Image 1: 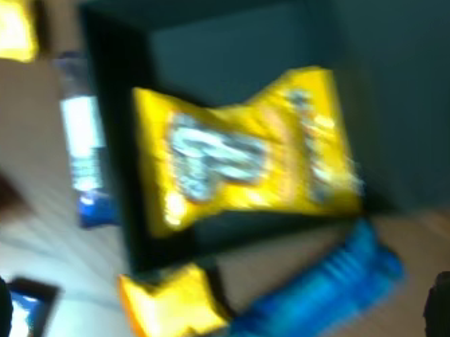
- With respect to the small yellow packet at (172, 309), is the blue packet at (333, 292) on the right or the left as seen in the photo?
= right
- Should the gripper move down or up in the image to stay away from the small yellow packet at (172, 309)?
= up
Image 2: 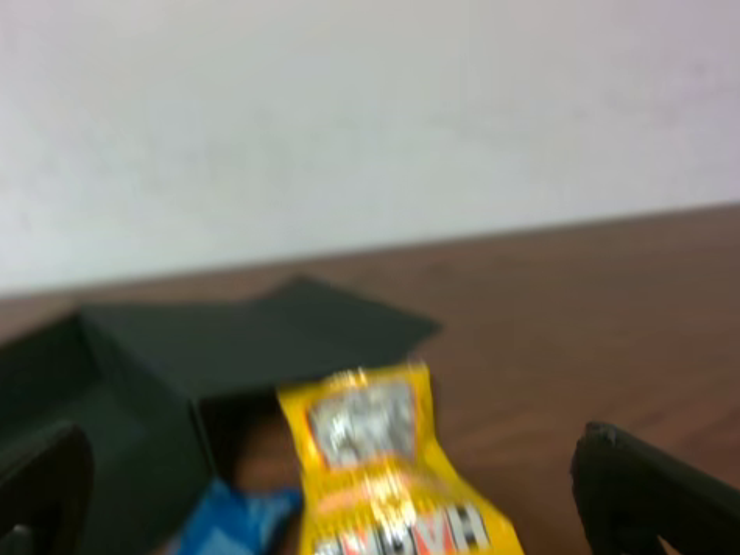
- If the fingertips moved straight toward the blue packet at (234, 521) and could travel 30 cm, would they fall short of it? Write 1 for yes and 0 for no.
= 0
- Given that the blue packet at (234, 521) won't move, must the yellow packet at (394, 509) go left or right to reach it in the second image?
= left
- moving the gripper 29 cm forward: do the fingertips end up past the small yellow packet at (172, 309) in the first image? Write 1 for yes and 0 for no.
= 1
